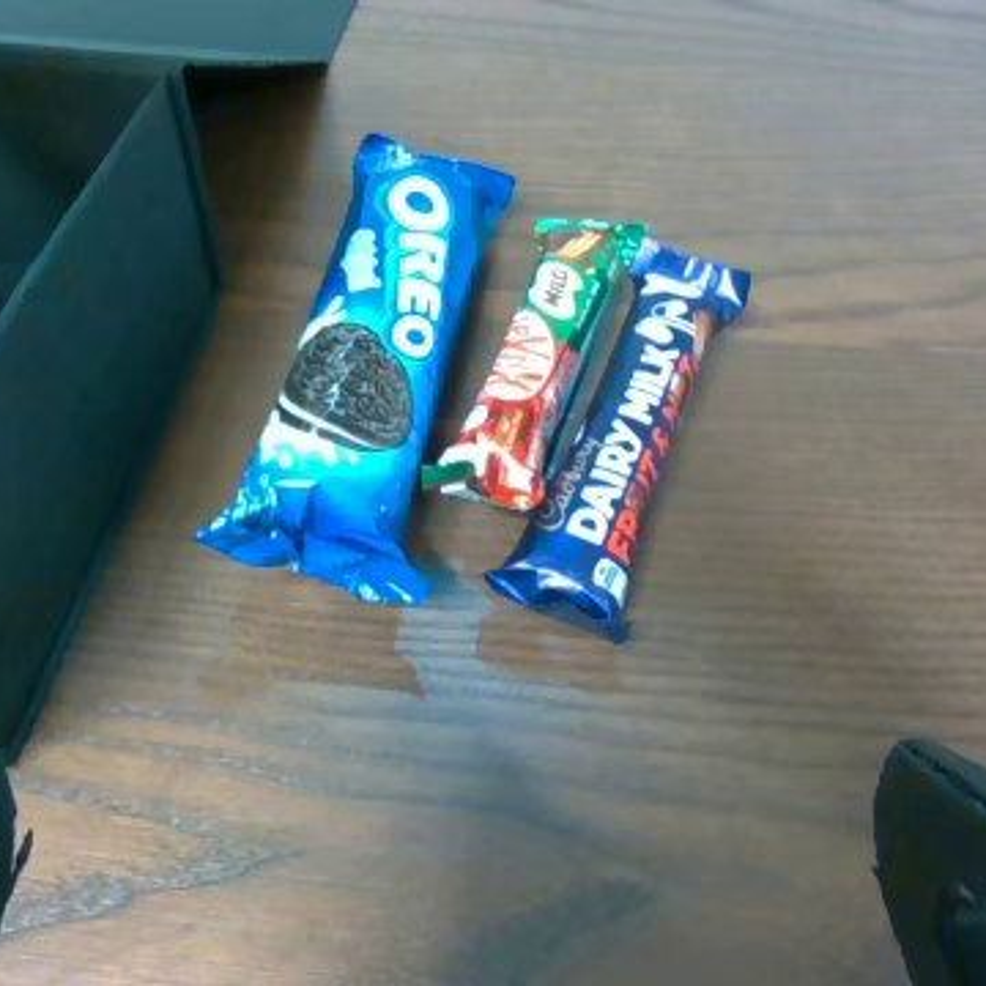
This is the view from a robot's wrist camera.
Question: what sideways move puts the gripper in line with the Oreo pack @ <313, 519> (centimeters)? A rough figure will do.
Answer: Around 3 cm left.

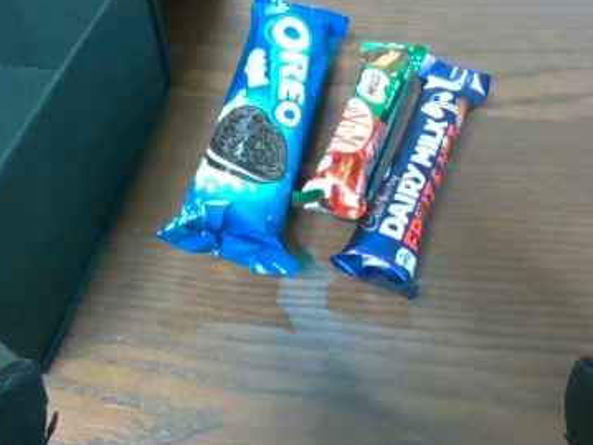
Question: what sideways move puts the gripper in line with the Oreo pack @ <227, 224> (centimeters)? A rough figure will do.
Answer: Around 3 cm left.

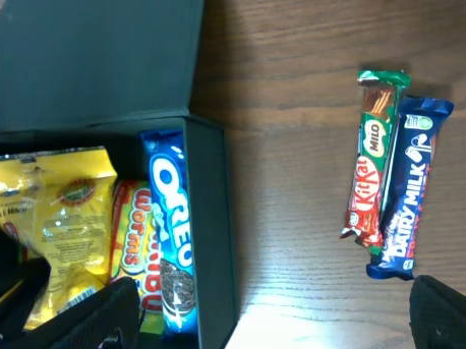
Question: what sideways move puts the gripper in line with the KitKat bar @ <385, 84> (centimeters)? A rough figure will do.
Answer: Around 9 cm right.

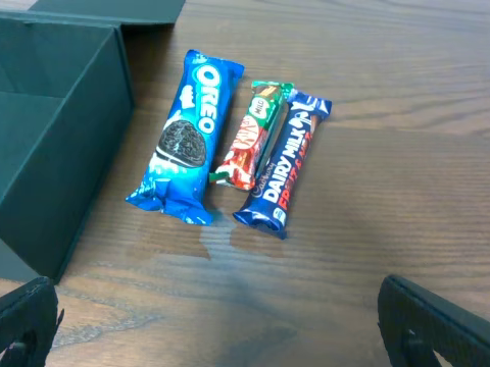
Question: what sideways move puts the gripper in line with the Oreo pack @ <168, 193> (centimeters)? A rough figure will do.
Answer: Around 3 cm left.

